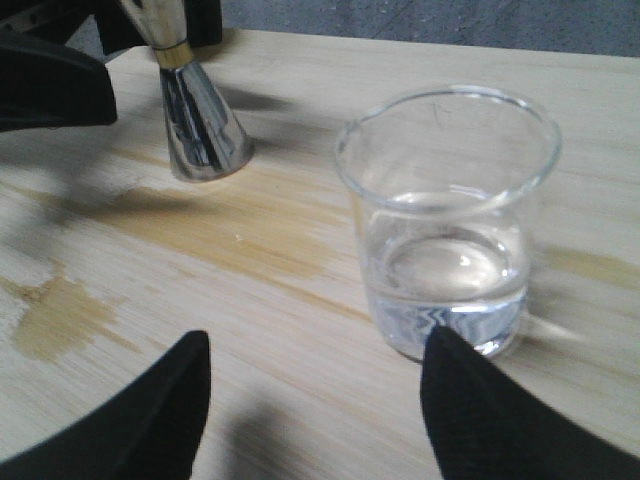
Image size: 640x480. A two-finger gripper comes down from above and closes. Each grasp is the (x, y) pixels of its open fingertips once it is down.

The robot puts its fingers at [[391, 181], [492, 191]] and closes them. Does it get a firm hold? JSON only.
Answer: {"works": false, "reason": "too_narrow"}

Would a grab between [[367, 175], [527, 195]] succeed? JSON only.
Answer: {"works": false, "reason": "too_narrow"}

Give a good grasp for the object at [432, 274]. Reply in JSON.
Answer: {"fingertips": [[329, 171], [580, 201]]}

